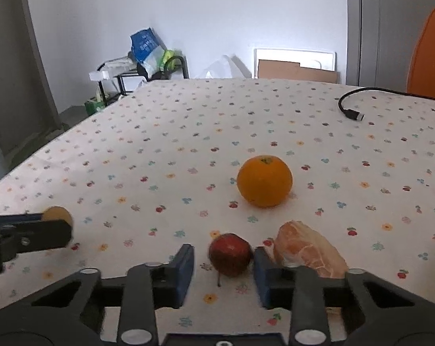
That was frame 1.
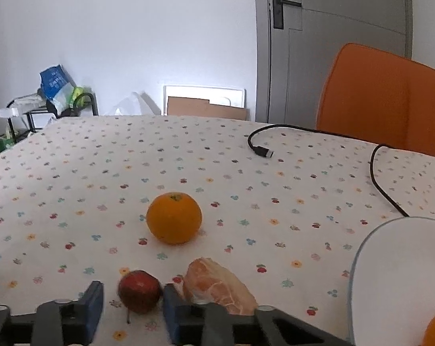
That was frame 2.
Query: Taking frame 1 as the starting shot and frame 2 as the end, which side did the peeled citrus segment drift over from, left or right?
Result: right
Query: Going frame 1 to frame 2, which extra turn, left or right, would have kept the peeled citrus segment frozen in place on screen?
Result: left
